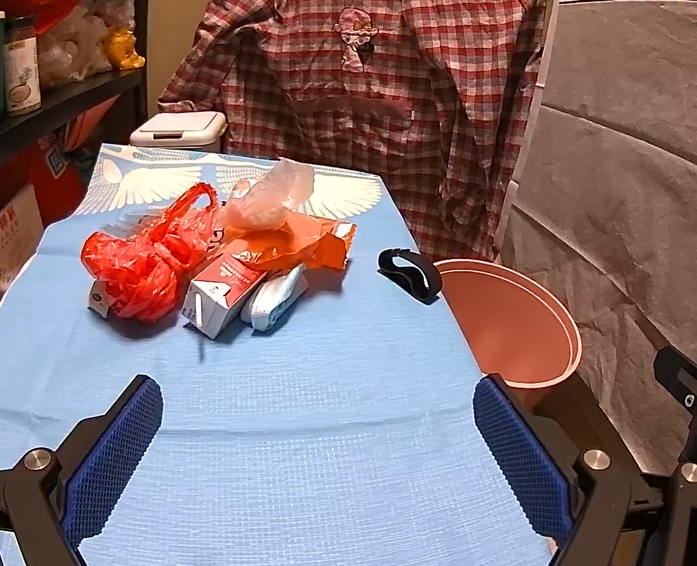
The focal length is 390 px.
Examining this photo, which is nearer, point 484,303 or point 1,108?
point 1,108

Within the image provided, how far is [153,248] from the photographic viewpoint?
30.2 cm

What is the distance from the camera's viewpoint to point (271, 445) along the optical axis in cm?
24.8

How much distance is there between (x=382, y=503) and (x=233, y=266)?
0.22m

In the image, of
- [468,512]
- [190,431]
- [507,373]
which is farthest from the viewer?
[507,373]

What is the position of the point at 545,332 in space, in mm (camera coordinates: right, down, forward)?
(297, 75, 537)

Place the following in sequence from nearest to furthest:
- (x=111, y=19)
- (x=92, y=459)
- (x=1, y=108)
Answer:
(x=92, y=459) < (x=1, y=108) < (x=111, y=19)

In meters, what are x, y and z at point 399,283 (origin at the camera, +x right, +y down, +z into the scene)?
(0.053, 0.000, 0.412)

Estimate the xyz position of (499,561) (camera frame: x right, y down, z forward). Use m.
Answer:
(0.099, 0.178, 0.191)

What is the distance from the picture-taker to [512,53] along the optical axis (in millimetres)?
593

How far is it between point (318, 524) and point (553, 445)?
185 millimetres

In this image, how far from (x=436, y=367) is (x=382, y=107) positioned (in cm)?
65.3

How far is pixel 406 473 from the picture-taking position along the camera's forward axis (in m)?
0.24

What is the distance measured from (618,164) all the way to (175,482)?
590 mm

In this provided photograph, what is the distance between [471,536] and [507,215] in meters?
0.61

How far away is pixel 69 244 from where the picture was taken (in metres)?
0.38

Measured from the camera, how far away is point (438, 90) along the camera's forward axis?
69.5 cm

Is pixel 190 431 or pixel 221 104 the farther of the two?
pixel 221 104

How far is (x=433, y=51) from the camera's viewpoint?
2.121 ft

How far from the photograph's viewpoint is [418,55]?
708 mm

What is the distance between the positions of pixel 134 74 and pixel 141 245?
2.364 feet

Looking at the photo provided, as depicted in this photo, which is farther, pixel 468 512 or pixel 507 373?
pixel 507 373

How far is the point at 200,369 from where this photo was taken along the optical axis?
289 mm
